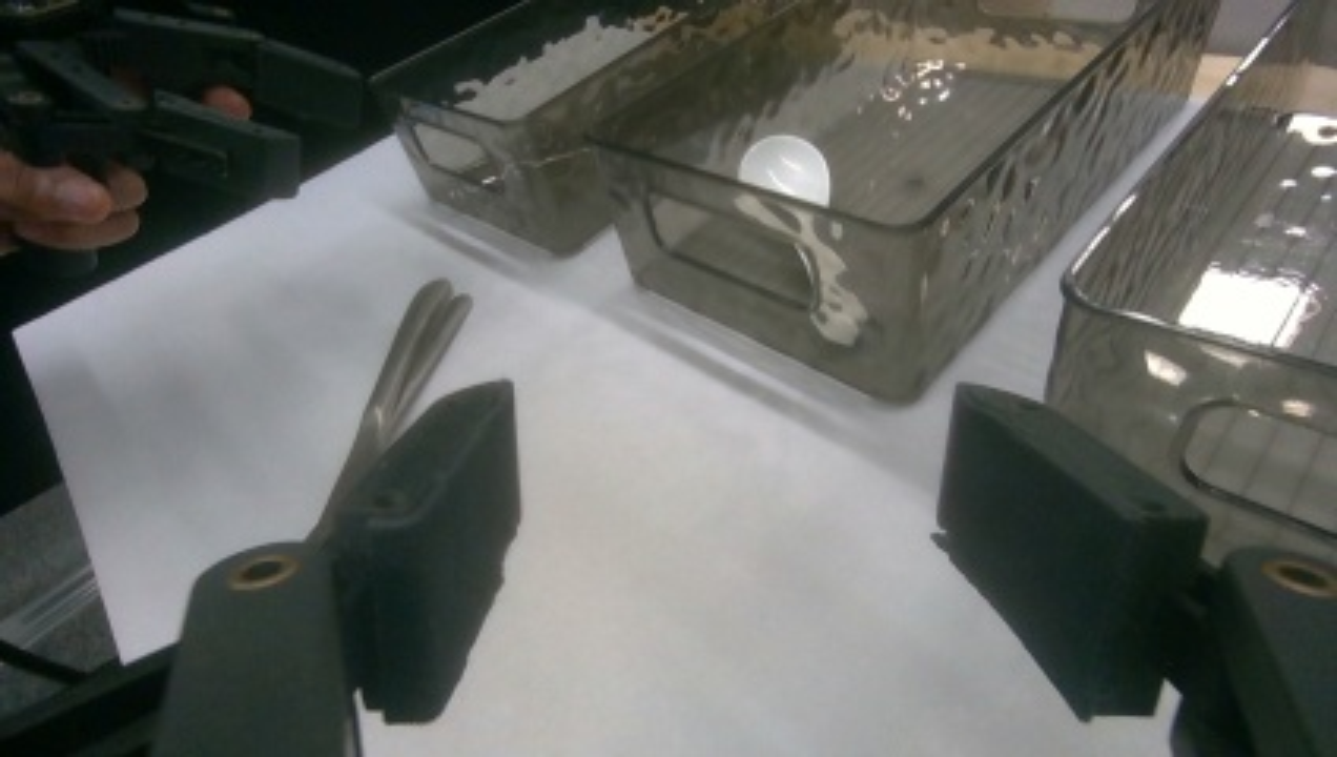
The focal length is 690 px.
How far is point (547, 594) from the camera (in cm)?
22.4
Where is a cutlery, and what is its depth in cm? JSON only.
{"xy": [392, 370], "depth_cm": 31.1}
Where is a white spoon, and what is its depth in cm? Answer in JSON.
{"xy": [786, 165], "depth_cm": 33.0}
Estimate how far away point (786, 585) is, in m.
0.208
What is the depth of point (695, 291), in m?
0.290
